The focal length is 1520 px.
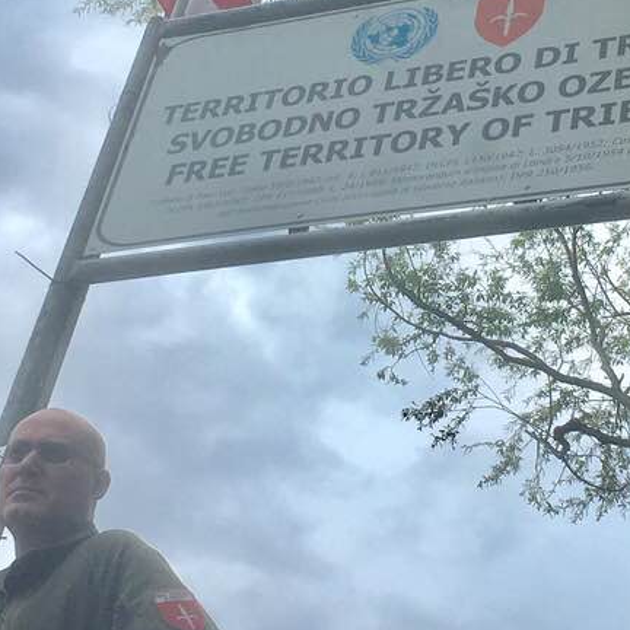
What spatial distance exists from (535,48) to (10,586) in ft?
6.98

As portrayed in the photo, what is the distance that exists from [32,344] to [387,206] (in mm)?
1172

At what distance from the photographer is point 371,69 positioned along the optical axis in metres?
4.72

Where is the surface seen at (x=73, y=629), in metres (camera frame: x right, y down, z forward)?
(-0.56, 0.72, 3.59)

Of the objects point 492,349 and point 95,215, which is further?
point 492,349

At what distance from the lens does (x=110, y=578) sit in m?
3.65

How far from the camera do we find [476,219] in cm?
428

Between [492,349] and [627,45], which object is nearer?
[627,45]

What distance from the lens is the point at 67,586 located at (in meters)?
3.67

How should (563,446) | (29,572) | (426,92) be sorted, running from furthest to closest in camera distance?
(563,446), (426,92), (29,572)

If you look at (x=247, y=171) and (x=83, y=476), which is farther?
(x=247, y=171)

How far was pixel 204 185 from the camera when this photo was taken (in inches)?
188

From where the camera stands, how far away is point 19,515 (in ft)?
12.6

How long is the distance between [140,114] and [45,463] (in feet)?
5.15

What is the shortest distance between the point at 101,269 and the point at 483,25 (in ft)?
4.62

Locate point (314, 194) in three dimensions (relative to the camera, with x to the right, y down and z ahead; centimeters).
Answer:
(0, -36, 455)

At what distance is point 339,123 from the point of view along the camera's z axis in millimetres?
4652

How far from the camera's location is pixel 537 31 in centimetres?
451

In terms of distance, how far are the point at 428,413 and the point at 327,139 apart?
272 inches

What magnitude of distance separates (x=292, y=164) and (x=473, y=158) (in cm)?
60

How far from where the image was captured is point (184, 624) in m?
3.42

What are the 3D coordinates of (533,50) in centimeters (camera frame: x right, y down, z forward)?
(65, -79, 447)

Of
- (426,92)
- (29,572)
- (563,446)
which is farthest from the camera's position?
(563,446)
